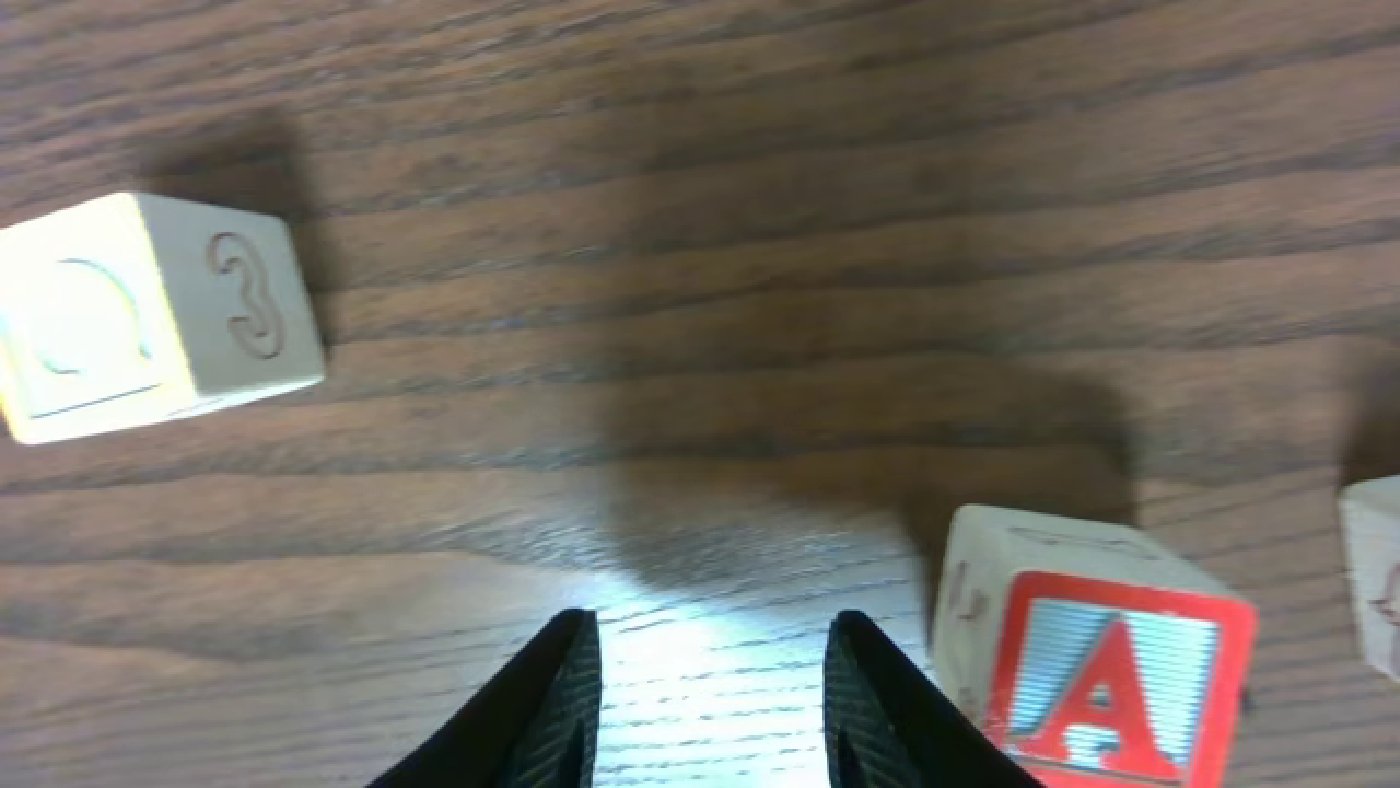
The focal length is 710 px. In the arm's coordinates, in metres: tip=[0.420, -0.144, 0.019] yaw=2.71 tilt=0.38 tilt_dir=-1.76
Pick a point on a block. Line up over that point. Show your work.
Block: at (158, 325)
Spot straight below the gripper: (716, 575)
Gap right in the image ~ -0.075 m
Gap up in the image ~ 0.043 m
Image right, in the arm's axes = (cos(yaw), sin(yaw)) = (cos(2.71), sin(2.71)) = (-0.908, 0.418)
Image up, in the arm's axes = (-sin(yaw), cos(yaw)) = (-0.418, -0.908)
Move = gap right * image right + gap up * image up = -0.075 * (-0.908, 0.418) + 0.043 * (-0.418, -0.908) = (0.050, -0.070) m
New position = tip + move = (0.420, -0.144) + (0.050, -0.070) = (0.470, -0.214) m
Distance to move = sqrt(0.050**2 + (-0.070)**2) = 0.086 m
Lined up before moving (within 0.02 m)? 0.086 >= 0.02, so no
